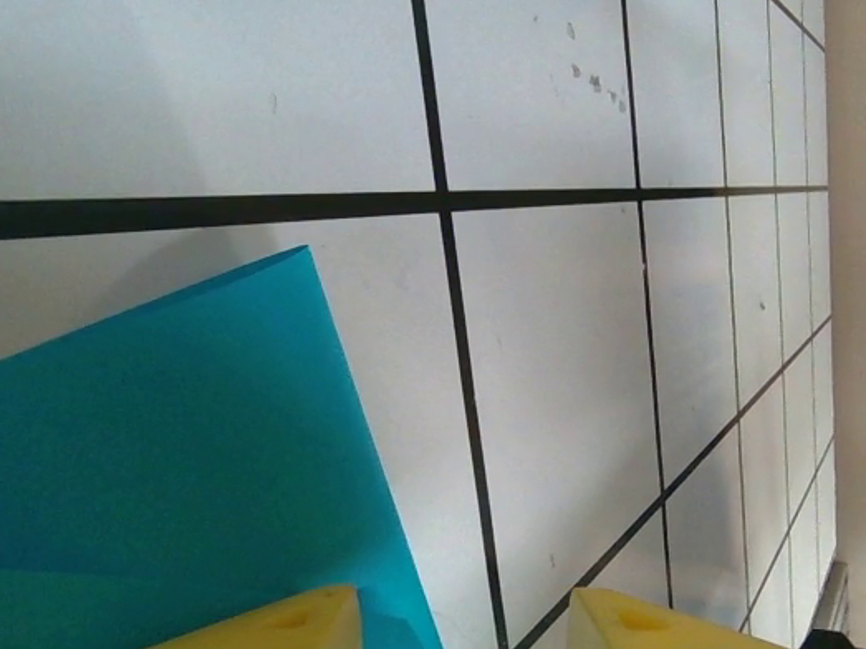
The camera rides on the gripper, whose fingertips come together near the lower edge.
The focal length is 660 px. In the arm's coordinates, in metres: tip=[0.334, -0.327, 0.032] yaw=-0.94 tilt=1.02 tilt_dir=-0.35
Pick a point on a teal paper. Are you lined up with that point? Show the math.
Teal paper: pixel (161, 472)
Spot straight below the gripper: (364, 596)
Gap right in the picture ≈ -0.035 m
Gap up in the picture ≈ 0.023 m
Picture right, in the arm's axes = (cos(yaw), sin(yaw)) = (cos(-0.94), sin(-0.94)) = (0.590, -0.808)
Picture up, in the arm's axes = (-sin(yaw), cos(yaw)) = (0.808, 0.590)
Move = gap right × picture right + gap up × picture up = -0.035 × (0.590, -0.808) + 0.023 × (0.808, 0.590) = (-0.002, 0.042) m
Target = tip + move = (0.334, -0.327) + (-0.002, 0.042) = (0.332, -0.285) m
Distance to move = √((-0.002)² + 0.042²) = 0.042 m
Lined up (within 0.02 m)? 0.042 ≥ 0.02, so no
